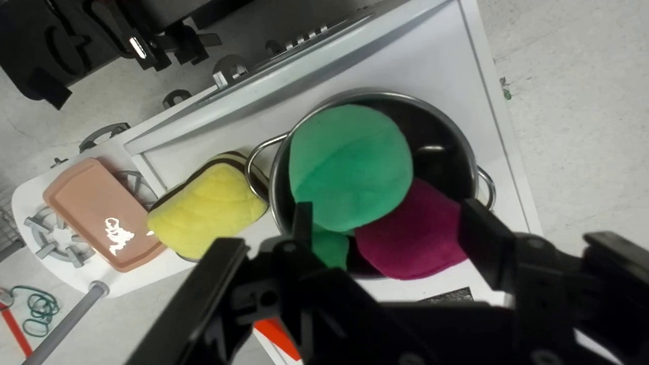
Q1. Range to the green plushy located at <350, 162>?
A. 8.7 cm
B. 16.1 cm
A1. B.

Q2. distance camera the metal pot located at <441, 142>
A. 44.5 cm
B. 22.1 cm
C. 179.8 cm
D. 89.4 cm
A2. B.

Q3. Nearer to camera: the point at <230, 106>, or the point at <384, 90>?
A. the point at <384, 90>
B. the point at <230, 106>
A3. B.

